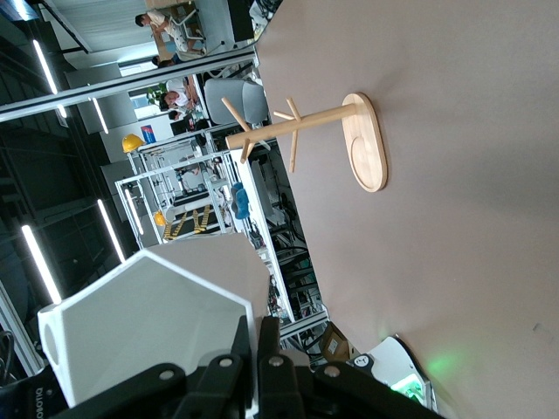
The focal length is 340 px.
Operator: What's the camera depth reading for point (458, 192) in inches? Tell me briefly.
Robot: Looking through the camera, point (458, 192) is about 21.1 inches away.
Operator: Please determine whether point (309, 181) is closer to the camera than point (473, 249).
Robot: no
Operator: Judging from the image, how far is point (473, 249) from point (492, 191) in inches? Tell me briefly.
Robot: The 3D distance between point (473, 249) and point (492, 191) comes to 4.6 inches.
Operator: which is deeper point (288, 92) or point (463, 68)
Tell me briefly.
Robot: Of point (288, 92) and point (463, 68), the camera is farther from point (288, 92).
